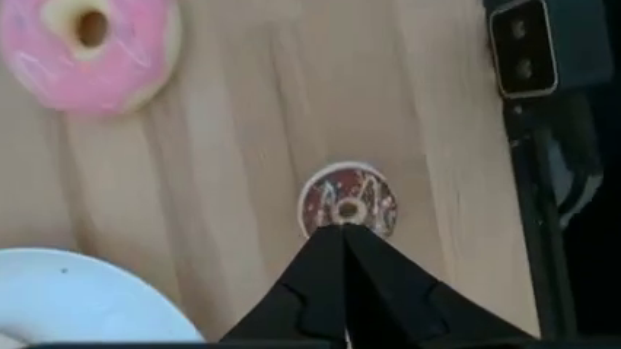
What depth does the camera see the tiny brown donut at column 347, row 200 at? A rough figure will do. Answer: Around 24 centimeters.
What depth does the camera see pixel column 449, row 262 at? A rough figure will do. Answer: Around 26 centimeters.
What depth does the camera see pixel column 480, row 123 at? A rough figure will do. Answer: Around 26 centimeters.
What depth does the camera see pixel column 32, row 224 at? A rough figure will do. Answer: Around 24 centimeters.
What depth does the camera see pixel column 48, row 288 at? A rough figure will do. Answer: Around 24 centimeters.
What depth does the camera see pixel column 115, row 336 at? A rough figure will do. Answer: Around 24 centimeters.
